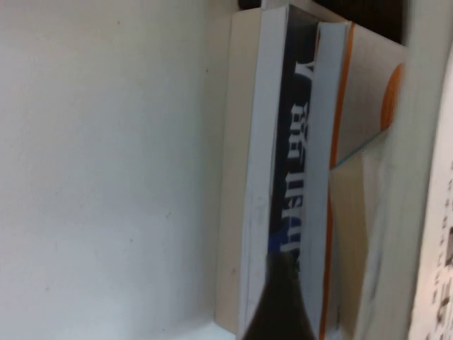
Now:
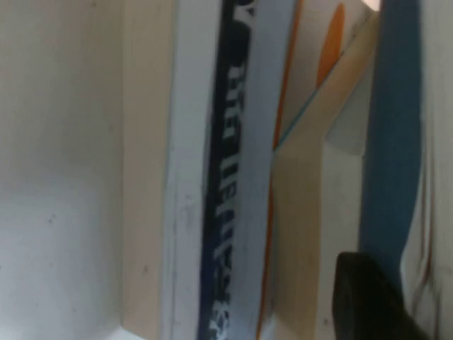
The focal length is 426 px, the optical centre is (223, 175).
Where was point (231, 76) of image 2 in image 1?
[294, 112]
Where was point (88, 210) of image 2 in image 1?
[193, 216]
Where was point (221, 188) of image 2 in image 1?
[287, 196]
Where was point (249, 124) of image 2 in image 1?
[312, 150]
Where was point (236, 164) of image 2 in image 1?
[301, 181]
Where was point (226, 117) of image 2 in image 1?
[291, 142]
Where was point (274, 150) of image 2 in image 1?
[330, 169]
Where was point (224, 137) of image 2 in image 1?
[289, 156]
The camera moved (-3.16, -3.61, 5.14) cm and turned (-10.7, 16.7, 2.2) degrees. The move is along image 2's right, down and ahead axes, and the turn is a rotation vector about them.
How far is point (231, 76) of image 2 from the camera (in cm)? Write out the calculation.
In image 1: (294, 112)
Lens distortion: small
Without the rotation = (294, 112) rotated by (10.7, -16.7, -2.2) degrees = (165, 27)
Disparity in x = 165 - 231 = -66 px
Pixels from centre = 165 - 223 = -58 px
Depth = (focal length * move right - pixels from centre * move ahead) / disparity = (426 * (-3.16) - (-58) * 5.14) / (-66) = (-1346.16 - (-298.12)) / (-66) = -1048.04 / (-66) = 15.9 cm
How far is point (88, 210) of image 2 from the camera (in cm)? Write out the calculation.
In image 1: (193, 216)
Lens distortion: small
Without the rotation = (193, 216) rotated by (10.7, -16.7, -2.2) degrees = (62, 139)
Disparity in y = 139 - 210 = -71 px
Pixels from centre = 139 - 175 = -36 px
Depth = (focal length * move down - pixels from centre * move ahead) / disparity = (426 * (-3.61) - (-36) * 5.14) / (-71) = (-1537.86 - (-185.04)) / (-71) = -1352.82 / (-71) = 19.1 cm
